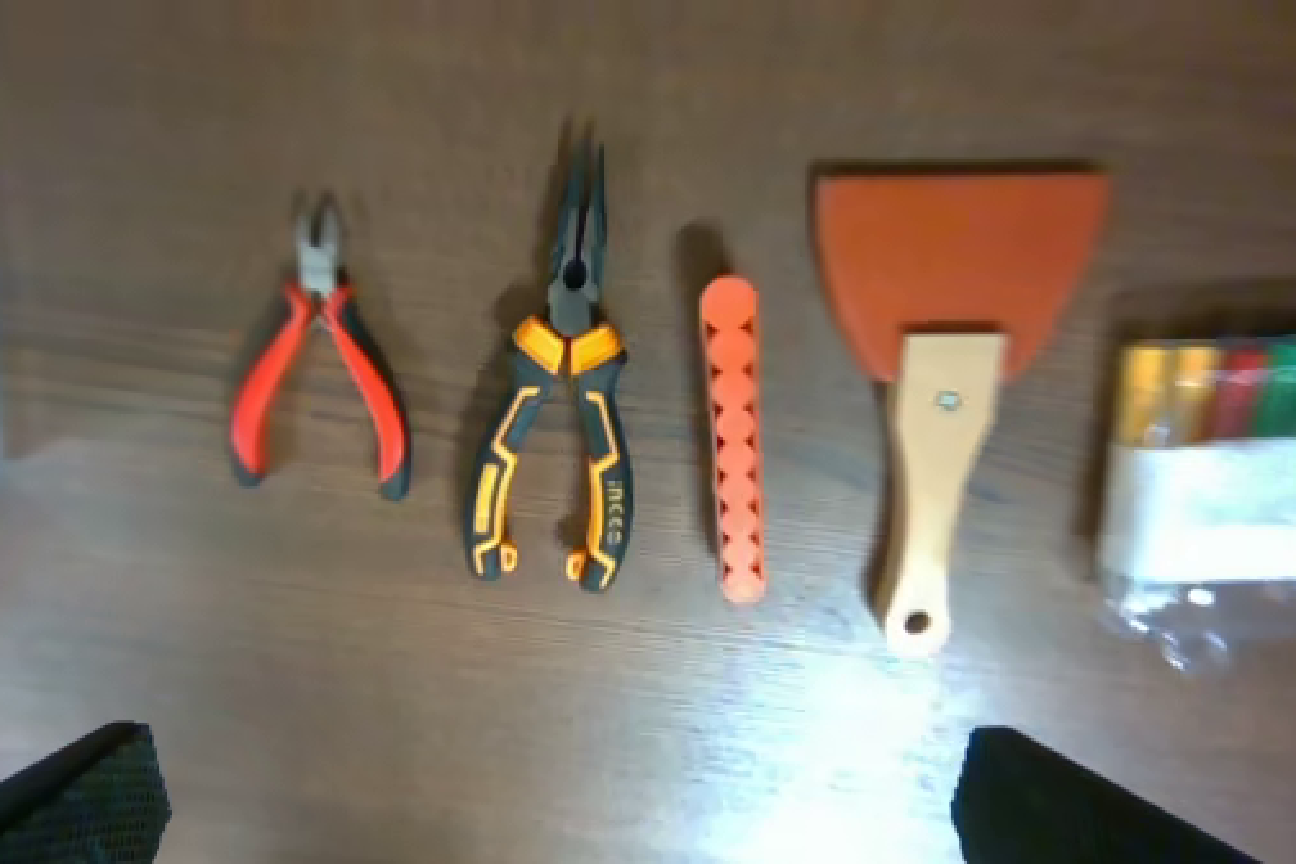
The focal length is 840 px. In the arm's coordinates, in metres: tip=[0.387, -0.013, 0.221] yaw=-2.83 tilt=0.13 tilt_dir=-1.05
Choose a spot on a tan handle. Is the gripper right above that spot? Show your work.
Tan handle: pixel (945, 394)
Spot straight below the gripper: (571, 383)
Gap right in the image ≈ 0.133 m
Gap up in the image ≈ -0.003 m
Image right, in the arm's axes = (cos(yaw), sin(yaw)) = (cos(-2.83), sin(-2.83)) = (-0.952, -0.307)
Image up, in the arm's axes = (-sin(yaw), cos(yaw)) = (0.307, -0.952)
Move = gap right · image right + gap up · image up = 0.133 · (-0.952, -0.307) + (-0.003) · (0.307, -0.952) = (-0.128, -0.038) m
New position = tip + move = (0.387, -0.013) + (-0.128, -0.038) = (0.259, -0.051) m
Length of the move = √((-0.128)² + (-0.038)²) = 0.134 m
Lined up (within 0.02 m)? 0.134 ≥ 0.02, so no
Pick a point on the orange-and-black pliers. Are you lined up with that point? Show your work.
Orange-and-black pliers: pixel (567, 345)
Spot straight below the gripper: (571, 383)
Gap right in the image ≈ -0.001 m
Gap up in the image ≈ 0.013 m
Image right, in the arm's axes = (cos(yaw), sin(yaw)) = (cos(-2.83), sin(-2.83)) = (-0.952, -0.307)
Image up, in the arm's axes = (-sin(yaw), cos(yaw)) = (0.307, -0.952)
Move = gap right · image right + gap up · image up = -0.001 · (-0.952, -0.307) + 0.013 · (0.307, -0.952) = (0.005, -0.012) m
New position = tip + move = (0.387, -0.013) + (0.005, -0.012) = (0.392, -0.025) m
Length of the move = √(0.005² + (-0.012)²) = 0.013 m
Lined up (within 0.02 m)? 0.013 < 0.02, so yes
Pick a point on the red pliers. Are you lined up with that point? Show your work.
Red pliers: pixel (315, 294)
Spot straight below the gripper: (571, 383)
Gap right in the image ≈ -0.093 m
Gap up in the image ≈ 0.030 m
Image right, in the arm's axes = (cos(yaw), sin(yaw)) = (cos(-2.83), sin(-2.83)) = (-0.952, -0.307)
Image up, in the arm's axes = (-sin(yaw), cos(yaw)) = (0.307, -0.952)
Move = gap right · image right + gap up · image up = -0.093 · (-0.952, -0.307) + 0.030 · (0.307, -0.952) = (0.098, 0.000) m
New position = tip + move = (0.387, -0.013) + (0.098, 0.000) = (0.485, -0.013) m
Length of the move = √(0.098² + 0.000²) = 0.098 m
Lined up (within 0.02 m)? 0.098 ≥ 0.02, so no
